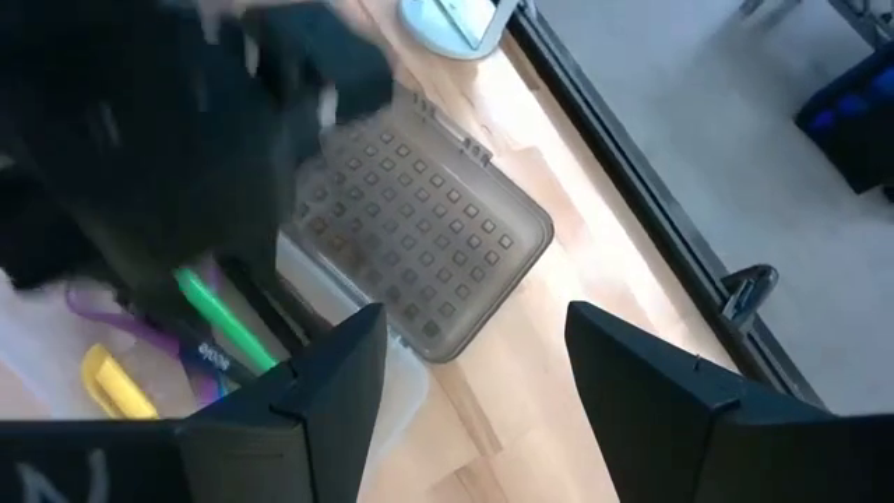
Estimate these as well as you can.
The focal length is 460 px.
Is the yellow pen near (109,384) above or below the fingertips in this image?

below

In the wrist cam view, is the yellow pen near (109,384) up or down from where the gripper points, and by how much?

down by 8.8 cm

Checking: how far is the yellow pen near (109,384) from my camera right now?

22.9 cm

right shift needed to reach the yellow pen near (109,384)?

no

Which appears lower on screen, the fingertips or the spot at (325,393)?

the spot at (325,393)

